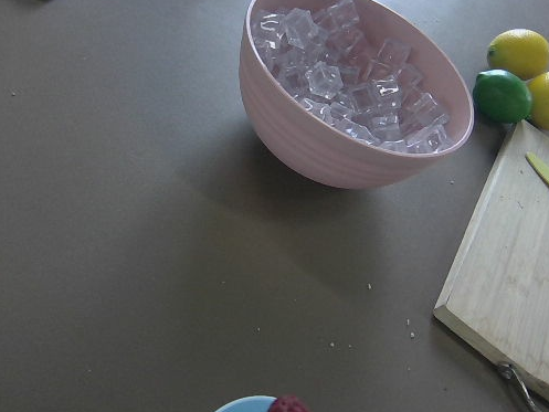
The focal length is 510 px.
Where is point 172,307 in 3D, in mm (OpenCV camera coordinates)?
(-65, 65, 329)

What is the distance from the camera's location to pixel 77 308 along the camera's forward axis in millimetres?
305

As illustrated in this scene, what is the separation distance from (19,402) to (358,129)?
29.6 centimetres

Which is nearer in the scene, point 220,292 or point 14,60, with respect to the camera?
point 220,292

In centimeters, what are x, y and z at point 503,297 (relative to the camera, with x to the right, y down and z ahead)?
(18.8, 7.5, 42.9)

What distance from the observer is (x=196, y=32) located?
0.50 meters

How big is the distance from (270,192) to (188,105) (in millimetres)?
105

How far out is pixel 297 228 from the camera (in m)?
0.41

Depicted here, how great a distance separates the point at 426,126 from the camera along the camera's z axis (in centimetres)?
43.8

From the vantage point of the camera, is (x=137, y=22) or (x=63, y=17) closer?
(x=63, y=17)

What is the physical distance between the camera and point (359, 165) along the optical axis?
360 millimetres

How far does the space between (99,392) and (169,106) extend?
0.771ft

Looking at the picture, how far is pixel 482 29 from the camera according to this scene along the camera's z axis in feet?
2.50

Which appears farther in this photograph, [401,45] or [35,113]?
[401,45]

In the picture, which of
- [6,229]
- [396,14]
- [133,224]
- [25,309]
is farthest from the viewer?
[396,14]

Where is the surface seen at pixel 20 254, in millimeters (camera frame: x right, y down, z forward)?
(-154, 30, 309)

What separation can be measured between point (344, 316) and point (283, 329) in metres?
0.05

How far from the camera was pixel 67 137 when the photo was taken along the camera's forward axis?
371 mm

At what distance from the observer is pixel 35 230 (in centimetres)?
32.2

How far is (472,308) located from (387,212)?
0.341 ft

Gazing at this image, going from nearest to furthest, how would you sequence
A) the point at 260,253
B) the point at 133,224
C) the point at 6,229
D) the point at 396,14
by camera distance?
the point at 6,229, the point at 133,224, the point at 260,253, the point at 396,14

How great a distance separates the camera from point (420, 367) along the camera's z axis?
0.38 m

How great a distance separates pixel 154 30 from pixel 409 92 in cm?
24.4
